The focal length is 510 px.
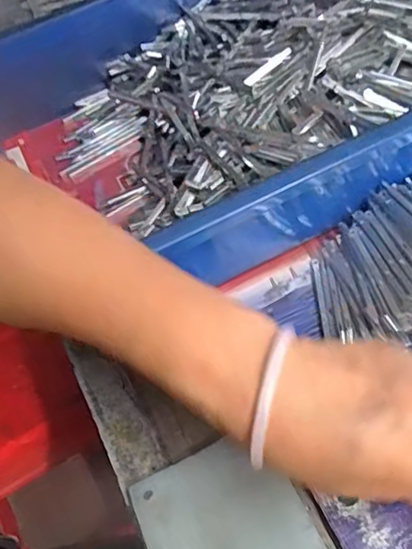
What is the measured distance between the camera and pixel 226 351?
0.710ft

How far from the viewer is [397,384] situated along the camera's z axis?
0.662ft

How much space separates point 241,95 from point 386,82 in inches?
4.27

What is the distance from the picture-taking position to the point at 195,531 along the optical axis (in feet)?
0.902

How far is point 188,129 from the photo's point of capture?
448 millimetres

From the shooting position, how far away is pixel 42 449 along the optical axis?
1.864 feet

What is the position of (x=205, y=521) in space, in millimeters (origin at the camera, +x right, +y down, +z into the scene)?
(-1, 145, 278)

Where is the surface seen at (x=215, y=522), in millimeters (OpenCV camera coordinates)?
(5, 145, 276)

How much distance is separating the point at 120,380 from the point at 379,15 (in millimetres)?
340

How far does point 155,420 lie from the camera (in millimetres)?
337

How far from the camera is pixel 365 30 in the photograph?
439 millimetres

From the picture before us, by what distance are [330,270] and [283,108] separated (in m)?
0.129

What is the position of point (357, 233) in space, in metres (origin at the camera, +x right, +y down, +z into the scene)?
(0.109, -0.026, 0.371)

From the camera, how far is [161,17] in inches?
20.90

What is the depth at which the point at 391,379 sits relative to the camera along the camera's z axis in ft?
0.669
